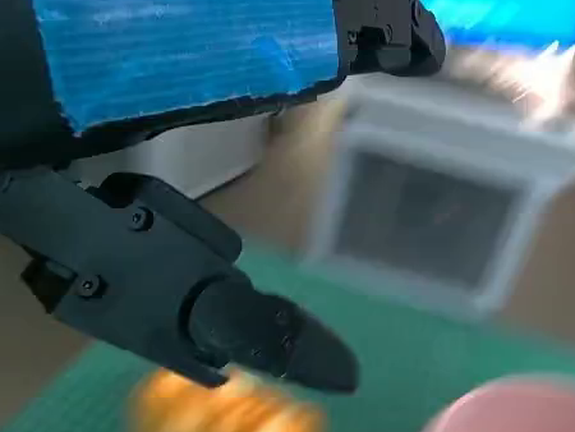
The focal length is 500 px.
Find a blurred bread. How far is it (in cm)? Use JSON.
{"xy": [228, 423], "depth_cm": 28.8}
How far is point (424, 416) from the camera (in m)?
0.37
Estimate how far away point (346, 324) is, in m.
0.44
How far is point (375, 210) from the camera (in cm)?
131.7
